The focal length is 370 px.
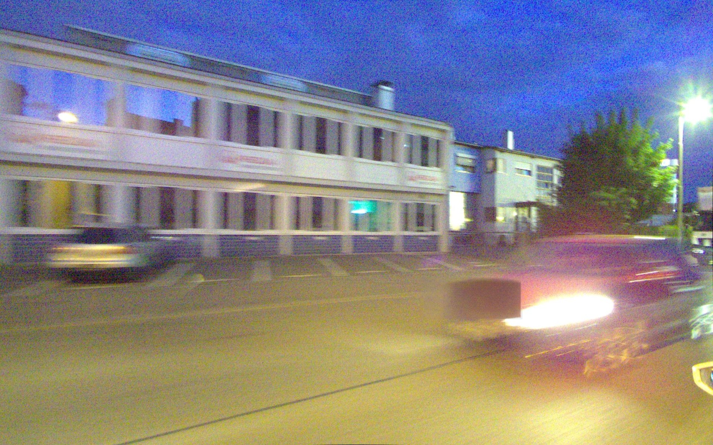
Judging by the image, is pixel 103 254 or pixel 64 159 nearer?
pixel 103 254

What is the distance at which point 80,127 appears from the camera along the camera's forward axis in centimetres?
1173

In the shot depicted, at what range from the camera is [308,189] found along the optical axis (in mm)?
16095

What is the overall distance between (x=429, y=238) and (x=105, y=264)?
14.8 metres

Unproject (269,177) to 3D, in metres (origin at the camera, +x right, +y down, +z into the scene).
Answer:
(-3.65, -1.86, 14.85)

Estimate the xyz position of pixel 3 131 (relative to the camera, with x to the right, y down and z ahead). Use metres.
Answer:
(-10.48, -2.66, 10.78)

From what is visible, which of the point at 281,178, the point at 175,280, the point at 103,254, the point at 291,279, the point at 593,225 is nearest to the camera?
the point at 103,254

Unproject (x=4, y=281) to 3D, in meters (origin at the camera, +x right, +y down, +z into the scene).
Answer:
(-8.35, 1.28, 8.61)

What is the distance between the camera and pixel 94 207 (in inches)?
594

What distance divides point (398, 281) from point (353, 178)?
6.90 m

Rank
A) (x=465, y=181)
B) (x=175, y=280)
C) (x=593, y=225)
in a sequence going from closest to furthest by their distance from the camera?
(x=175, y=280) < (x=593, y=225) < (x=465, y=181)

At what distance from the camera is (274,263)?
1350cm

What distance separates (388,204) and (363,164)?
3.05 meters

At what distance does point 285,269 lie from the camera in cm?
1227

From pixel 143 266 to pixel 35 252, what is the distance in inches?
183

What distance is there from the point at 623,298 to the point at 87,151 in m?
14.4

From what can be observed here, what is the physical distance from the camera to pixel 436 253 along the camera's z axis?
1931 centimetres

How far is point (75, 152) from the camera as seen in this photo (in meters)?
11.7

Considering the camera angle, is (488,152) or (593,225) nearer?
(593,225)

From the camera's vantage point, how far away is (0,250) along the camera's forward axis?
10995 millimetres

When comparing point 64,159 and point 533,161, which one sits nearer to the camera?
point 64,159

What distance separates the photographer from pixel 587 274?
17.5 ft

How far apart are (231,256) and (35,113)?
864 cm
